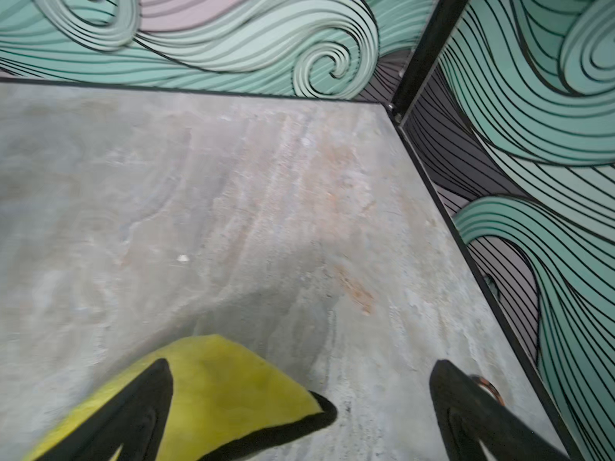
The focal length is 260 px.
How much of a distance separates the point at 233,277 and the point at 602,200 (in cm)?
35.1

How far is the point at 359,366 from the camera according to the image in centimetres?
23.3

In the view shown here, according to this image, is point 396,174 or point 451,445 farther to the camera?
point 396,174

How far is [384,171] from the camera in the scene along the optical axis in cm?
38.4

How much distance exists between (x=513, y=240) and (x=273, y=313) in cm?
29.9

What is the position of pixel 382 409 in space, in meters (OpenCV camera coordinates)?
(0.062, 0.139, 0.220)

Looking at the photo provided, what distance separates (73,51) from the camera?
1.136 feet

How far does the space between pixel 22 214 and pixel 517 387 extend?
0.498 meters

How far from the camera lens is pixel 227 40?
1.247 ft

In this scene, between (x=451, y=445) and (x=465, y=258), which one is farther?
(x=465, y=258)

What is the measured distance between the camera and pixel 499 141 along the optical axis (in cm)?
33.1

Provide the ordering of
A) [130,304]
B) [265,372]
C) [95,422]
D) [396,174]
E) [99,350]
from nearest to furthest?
[95,422] < [265,372] < [99,350] < [130,304] < [396,174]

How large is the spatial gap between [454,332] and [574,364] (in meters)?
0.128

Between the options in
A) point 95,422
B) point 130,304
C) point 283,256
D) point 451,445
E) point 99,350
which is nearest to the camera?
point 95,422

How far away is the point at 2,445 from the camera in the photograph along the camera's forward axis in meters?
0.156

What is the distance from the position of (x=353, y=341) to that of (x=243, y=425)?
5.24 inches

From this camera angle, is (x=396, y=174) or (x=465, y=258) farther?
(x=396, y=174)

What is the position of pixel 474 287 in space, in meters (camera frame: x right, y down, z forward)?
(0.195, 0.062, 0.314)

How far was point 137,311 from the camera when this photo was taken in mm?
211

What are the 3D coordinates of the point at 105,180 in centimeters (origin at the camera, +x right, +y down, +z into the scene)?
(-21.6, -5.0, 26.6)

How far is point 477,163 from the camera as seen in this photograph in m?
0.361

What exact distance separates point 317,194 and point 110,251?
0.224 metres

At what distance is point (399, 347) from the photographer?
251 millimetres
